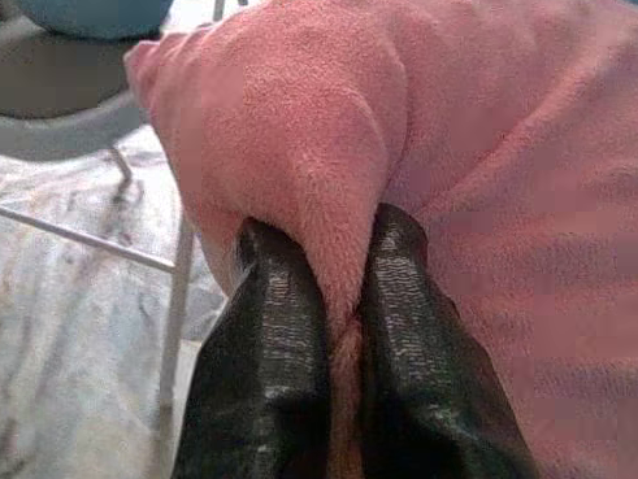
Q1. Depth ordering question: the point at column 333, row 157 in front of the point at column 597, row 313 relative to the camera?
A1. yes

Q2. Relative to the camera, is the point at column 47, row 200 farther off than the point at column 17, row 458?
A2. yes

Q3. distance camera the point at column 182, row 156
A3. 4.2in

